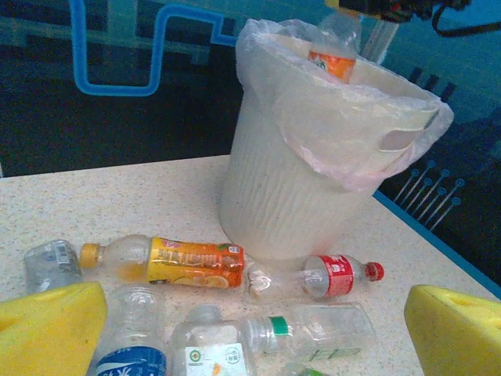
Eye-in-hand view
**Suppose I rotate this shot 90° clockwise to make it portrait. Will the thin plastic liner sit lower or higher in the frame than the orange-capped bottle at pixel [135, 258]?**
Lower.

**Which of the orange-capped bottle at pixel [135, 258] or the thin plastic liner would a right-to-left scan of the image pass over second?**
The orange-capped bottle.

